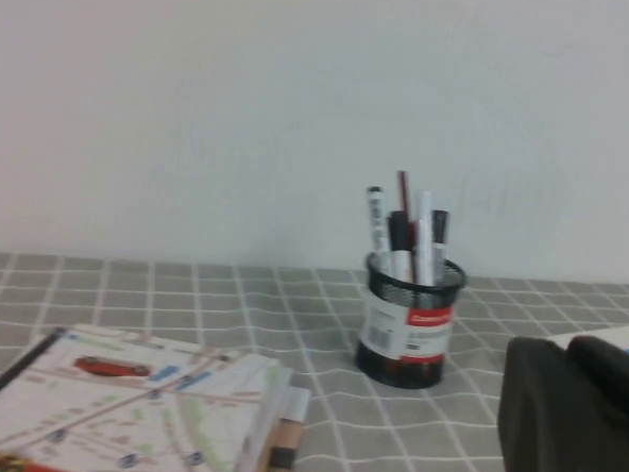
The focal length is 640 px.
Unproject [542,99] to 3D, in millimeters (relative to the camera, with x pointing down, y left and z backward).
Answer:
(-160, -267, -764)

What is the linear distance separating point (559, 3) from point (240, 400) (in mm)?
565

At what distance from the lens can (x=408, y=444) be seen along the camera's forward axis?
19.13 inches

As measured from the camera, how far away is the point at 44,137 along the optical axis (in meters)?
0.677

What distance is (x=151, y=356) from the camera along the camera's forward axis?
49.5cm

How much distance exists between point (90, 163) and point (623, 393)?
674 millimetres

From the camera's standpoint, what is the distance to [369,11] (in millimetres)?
693

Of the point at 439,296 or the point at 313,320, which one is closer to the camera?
the point at 439,296

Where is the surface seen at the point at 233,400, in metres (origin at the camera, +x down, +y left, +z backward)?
(0.116, 0.058, -0.454)

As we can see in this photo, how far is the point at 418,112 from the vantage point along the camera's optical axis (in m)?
0.744

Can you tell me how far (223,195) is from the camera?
73.6 centimetres

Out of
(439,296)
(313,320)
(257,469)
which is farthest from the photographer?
(313,320)

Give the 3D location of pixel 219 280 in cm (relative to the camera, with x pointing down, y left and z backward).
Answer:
(4.9, 10.6, -71.6)

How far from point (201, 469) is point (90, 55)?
0.448 m

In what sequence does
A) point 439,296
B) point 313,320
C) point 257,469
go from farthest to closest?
point 313,320
point 439,296
point 257,469

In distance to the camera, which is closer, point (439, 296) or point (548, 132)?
point (439, 296)

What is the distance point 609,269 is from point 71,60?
2.326ft

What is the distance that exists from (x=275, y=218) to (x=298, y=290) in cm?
9.7

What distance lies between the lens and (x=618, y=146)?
80.4cm

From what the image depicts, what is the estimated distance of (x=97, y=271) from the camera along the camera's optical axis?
27.51 inches

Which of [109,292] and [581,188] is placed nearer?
[109,292]

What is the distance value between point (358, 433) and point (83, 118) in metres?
0.430

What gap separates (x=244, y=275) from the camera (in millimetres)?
734
